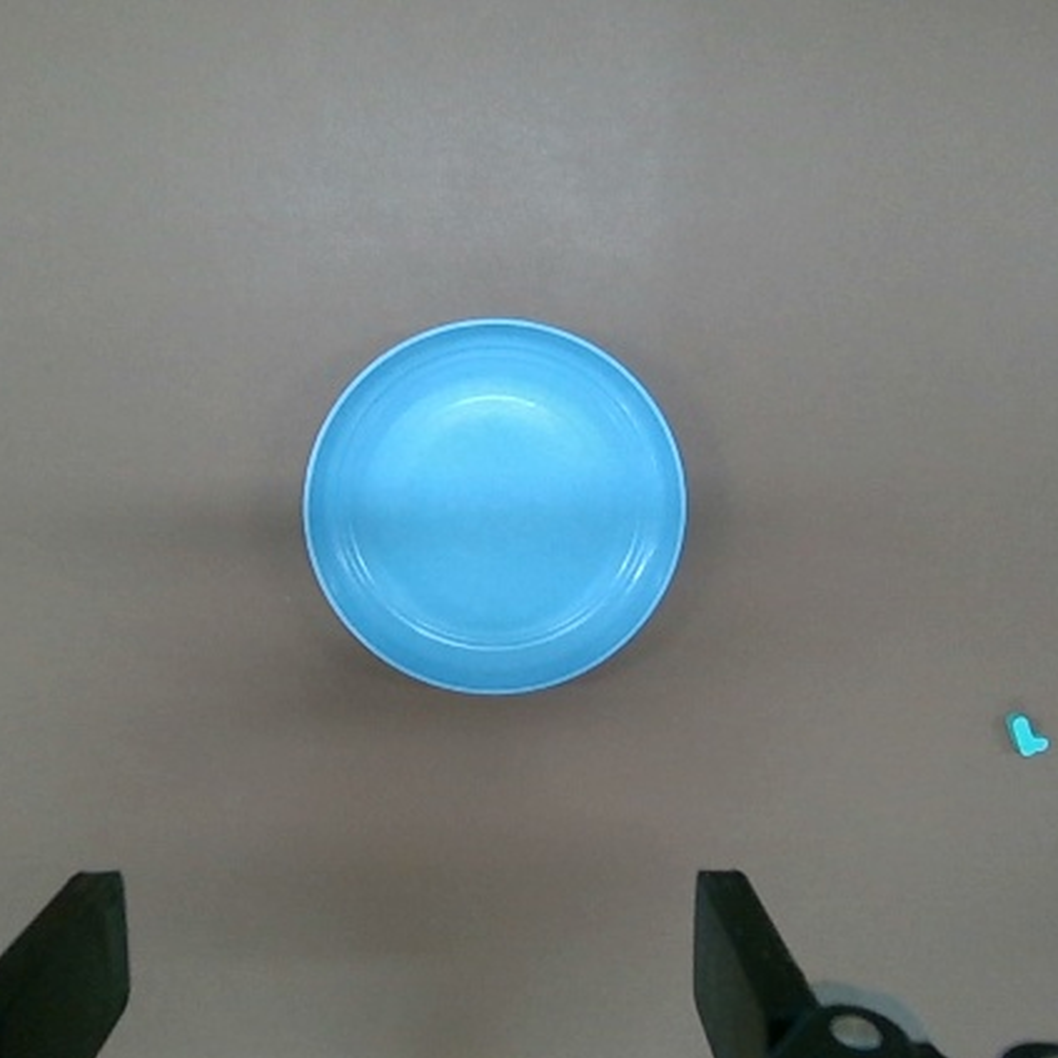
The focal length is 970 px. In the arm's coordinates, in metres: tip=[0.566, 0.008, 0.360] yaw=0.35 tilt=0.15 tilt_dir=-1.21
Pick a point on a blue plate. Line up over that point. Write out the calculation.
Blue plate: pixel (497, 502)
Where the gripper would land: (453, 487)
Offset right in the image ≈ 0.023 m
Offset up in the image ≈ -0.010 m
Image right, in the arm's axes = (cos(yaw), sin(yaw)) = (cos(0.35), sin(0.35)) = (0.939, 0.343)
Image up, in the arm's axes = (-sin(yaw), cos(yaw)) = (-0.343, 0.939)
Move = offset right × image right + offset up × image up = 0.023 × (0.939, 0.343) + (-0.010) × (-0.343, 0.939) = (0.025, -0.002) m
New position = tip + move = (0.566, 0.008) + (0.025, -0.002) = (0.591, 0.006) m
Distance to move = √(0.025² + (-0.002)²) = 0.025 m
Lined up before the move (within 0.02 m)? 0.025 ≥ 0.02, so no
